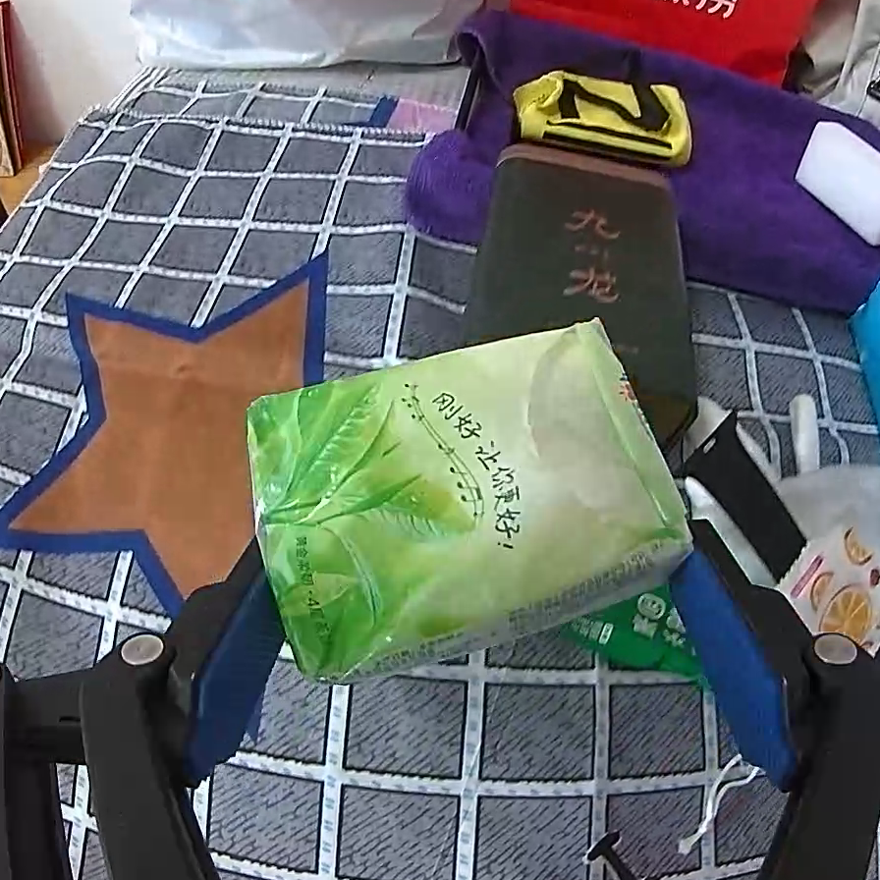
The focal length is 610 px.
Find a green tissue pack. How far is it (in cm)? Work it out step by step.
Location: (464, 495)
Edge pixels: (426, 358), (504, 642)
Size in pixels = sqrt((504 - 426)**2 + (642 - 358)**2) = 295 px
Actual size ~ 5.3 cm
Distance from the camera = focal length * actual size / size in pixels = 610 * 5.3 / 295 = 11.0 cm
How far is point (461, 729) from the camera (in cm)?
16.8
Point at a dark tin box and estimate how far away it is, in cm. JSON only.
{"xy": [581, 279], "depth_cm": 20.3}
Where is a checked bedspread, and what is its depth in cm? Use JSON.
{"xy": [184, 200], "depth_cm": 28.6}
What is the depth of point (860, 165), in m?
0.325
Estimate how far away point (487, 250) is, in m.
0.210
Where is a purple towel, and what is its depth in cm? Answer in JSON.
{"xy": [743, 171], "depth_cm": 36.9}
